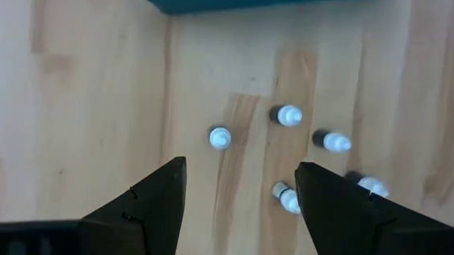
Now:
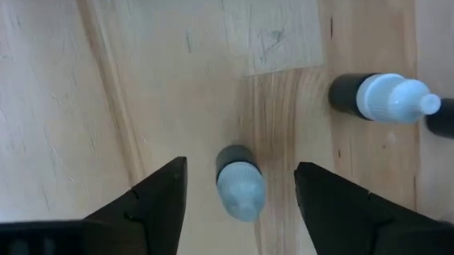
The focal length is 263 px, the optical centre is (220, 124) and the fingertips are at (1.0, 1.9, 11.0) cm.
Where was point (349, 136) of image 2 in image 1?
[275, 135]
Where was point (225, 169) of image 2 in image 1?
[212, 132]
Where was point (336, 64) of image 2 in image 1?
[276, 99]
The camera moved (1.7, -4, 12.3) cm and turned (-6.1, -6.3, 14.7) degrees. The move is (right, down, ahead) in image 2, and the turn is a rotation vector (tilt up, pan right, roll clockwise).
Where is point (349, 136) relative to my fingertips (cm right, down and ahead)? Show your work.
Match in image 1: (275, 135)
Lens distortion: small
Corrected for the turn = (275, 135) rotated by (6.1, 6.3, -14.7) degrees = (303, 89)
Shift in y = 89 − 136 = -47 px
Pixels from centre = 89 − 124 = -35 px
Depth = (focal length × move down − pixels from centre × move ahead) ÷ shift = (263 × (-4) − (-35) × 12.3) ÷ (-47) = (-1052 − (-430.5)) ÷ (-47) = -621.5 ÷ (-47) = 13.2 cm
Right of the camera = (x − centre x) × depth ÷ focal length = (349 − 220) × 13.2 ÷ 263 = 6.5 cm
Down from the camera = (y − centre y) × depth ÷ focal length = (136 − 124) × 13.2 ÷ 263 = 0.6 cm
Offset = (right, down, depth) − fingertips = (6.5, 0.6, 13.2) − (1.0, 1.9, 11.0) = (5.5, -1.3, 2.2) cm
Would closing now pinch that exact spot? no
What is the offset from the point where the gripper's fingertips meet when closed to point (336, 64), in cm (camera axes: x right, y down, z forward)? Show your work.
Match in image 1: (276, 99)
Lens distortion: small
Corrected for the turn = (276, 99) rotated by (6.1, 6.3, -14.7) degrees = (296, 52)
Shift in x = 296 − 336 = -40 px
Pixels from centre = 296 − 220 = 76 px
Depth = (focal length × move right − pixels from centre × move ahead) ÷ shift = (263 × 1.7 − 76 × 12.3) ÷ (-40) = (447.1 − 934.8) ÷ (-40) = -487.7 ÷ (-40) = 12.2 cm
Right of the camera = (x − centre x) × depth ÷ focal length = (336 − 220) × 12.2 ÷ 263 = 5.4 cm
Down from the camera = (y − centre y) × depth ÷ focal length = (64 − 124) × 12.2 ÷ 263 = -2.8 cm
Offset = (right, down, depth) − fingertips = (5.4, -2.8, 12.2) − (1.0, 1.9, 11.0) = (4.4, -4.7, 1.2) cm
Would closing now pinch that exact spot? no
